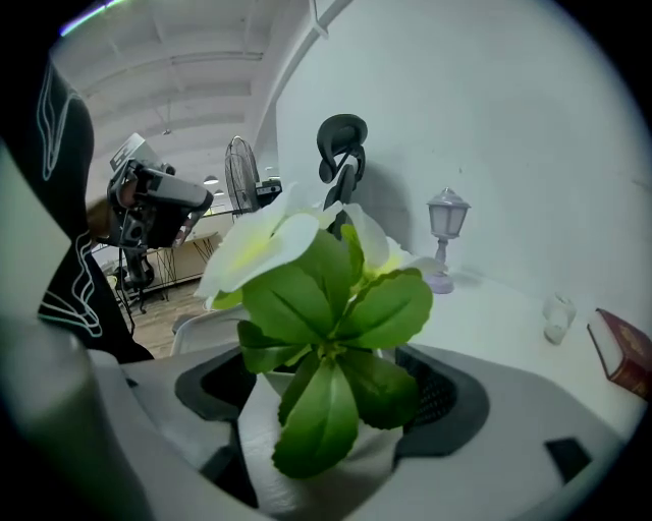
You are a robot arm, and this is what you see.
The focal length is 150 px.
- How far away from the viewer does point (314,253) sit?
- 8.6 cm
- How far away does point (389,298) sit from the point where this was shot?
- 8.5 cm
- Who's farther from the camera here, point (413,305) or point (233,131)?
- point (233,131)
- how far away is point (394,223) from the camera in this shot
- 49.8 cm
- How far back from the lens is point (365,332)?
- 8.6 cm
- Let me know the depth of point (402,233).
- 47.9 cm
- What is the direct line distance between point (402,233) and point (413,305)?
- 46.3 cm
